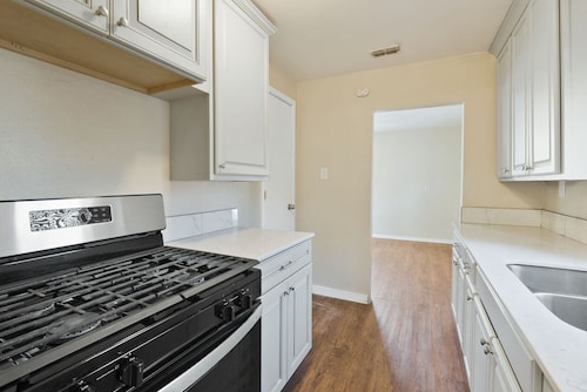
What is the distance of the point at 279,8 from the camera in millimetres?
1807

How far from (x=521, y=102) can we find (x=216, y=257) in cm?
205

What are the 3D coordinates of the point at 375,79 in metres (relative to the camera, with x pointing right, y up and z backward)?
(0.80, 1.17, -2.78)

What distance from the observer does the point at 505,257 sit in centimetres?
142

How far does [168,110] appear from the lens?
5.17 ft

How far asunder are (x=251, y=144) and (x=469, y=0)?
162 centimetres

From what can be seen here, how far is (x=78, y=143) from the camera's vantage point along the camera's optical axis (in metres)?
1.17

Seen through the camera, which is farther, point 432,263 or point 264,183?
point 432,263

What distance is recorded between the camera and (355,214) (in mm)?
2930

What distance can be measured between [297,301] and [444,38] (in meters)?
2.23

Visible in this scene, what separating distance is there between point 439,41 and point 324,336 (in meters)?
2.51

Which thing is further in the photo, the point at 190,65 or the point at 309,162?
the point at 309,162

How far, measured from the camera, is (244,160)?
5.59 feet

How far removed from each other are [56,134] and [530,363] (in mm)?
1720

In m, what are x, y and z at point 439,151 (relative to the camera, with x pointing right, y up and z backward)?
(2.86, 0.88, -5.59)

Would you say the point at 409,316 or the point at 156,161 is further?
the point at 409,316

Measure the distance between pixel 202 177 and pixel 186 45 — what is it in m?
0.64

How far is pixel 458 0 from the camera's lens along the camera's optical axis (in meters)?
1.74

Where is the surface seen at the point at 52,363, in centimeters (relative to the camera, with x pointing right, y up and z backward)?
(-47, -32, -54)

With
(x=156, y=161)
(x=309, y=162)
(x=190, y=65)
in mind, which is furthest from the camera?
(x=309, y=162)

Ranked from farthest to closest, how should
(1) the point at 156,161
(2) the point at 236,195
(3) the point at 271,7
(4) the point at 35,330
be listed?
1. (2) the point at 236,195
2. (3) the point at 271,7
3. (1) the point at 156,161
4. (4) the point at 35,330

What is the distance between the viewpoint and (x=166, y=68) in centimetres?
118

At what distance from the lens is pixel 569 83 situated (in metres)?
1.30
